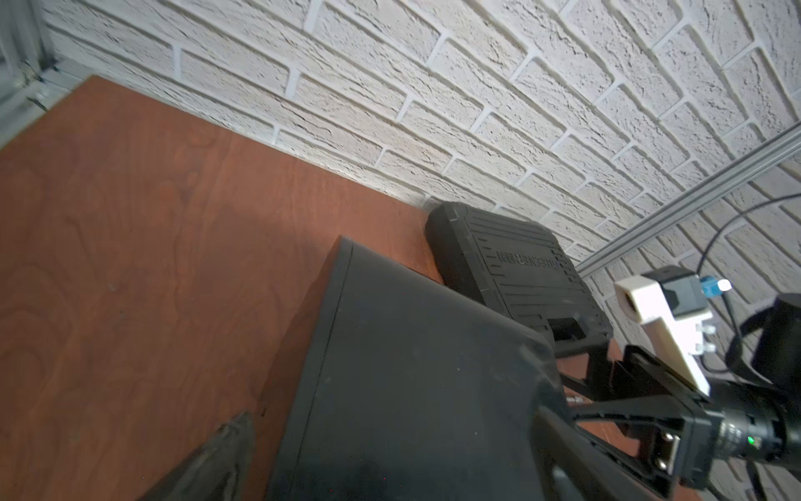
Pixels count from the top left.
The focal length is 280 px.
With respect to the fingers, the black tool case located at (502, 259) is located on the right.
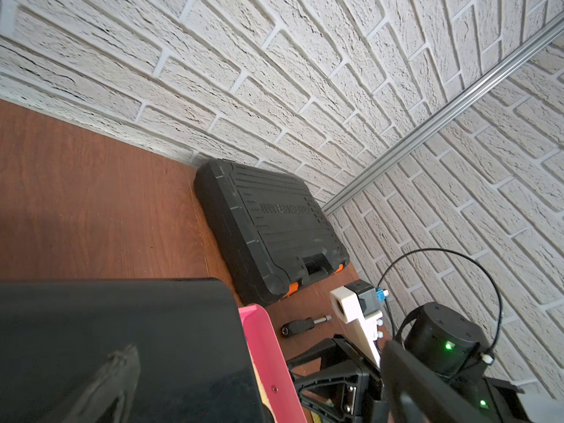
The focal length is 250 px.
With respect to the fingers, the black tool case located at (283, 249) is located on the right.
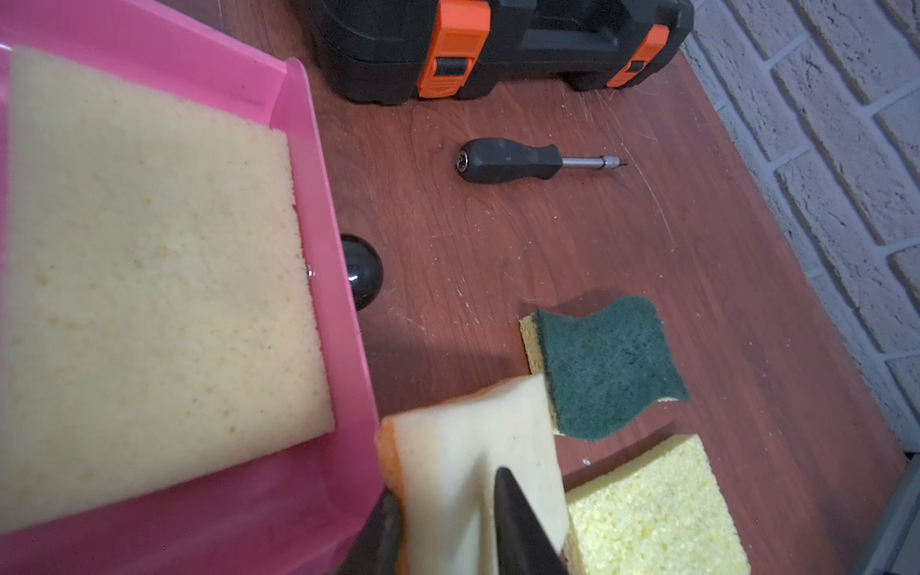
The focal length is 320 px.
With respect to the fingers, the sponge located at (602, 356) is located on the right.
